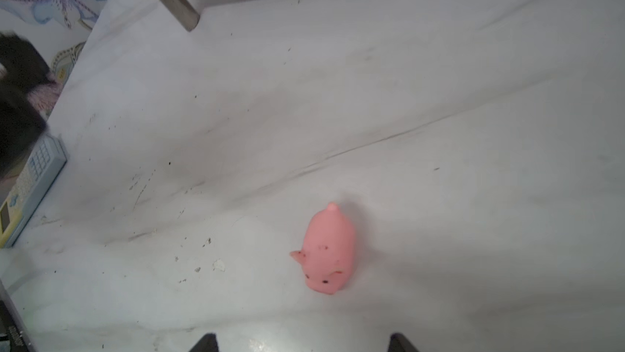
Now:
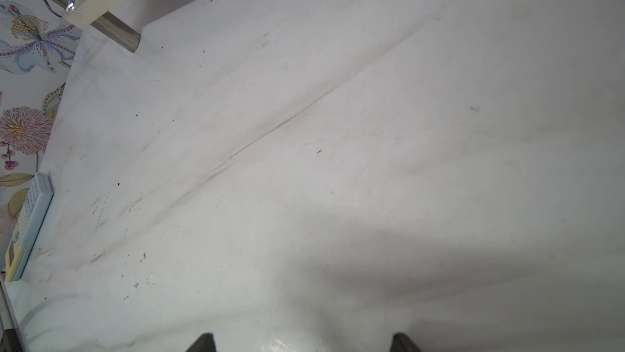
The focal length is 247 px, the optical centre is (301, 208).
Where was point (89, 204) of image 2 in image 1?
[124, 178]
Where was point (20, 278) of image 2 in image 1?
[13, 245]
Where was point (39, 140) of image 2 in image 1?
[43, 99]
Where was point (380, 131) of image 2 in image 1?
[504, 161]
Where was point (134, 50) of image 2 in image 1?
[190, 29]
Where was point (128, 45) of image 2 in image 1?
[186, 23]
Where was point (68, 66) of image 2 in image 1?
[89, 27]
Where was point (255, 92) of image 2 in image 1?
[357, 101]
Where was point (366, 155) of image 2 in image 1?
[489, 180]
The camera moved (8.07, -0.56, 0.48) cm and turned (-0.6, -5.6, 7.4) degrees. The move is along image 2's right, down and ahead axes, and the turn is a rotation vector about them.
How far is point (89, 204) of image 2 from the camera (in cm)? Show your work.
In image 1: (124, 178)
Lens distortion: small
Corrected for the turn = (124, 178) rotated by (0.6, 5.6, -7.4) degrees = (156, 197)
Shift in x = 156 - 89 = 67 px
Pixels from centre = 156 - 301 = -145 px
Depth = (focal length × move right - pixels from centre × move ahead) / shift = (247 × 8.07 - (-145) × 0.48) / 67 = (1993.29 - (-69.6)) / 67 = 2062.89 / 67 = 30.8 cm
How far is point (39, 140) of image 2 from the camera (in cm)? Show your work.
In image 1: (43, 99)
Lens distortion: small, but non-square pixels can throw off triangulation
Depth ≈ 53.7 cm
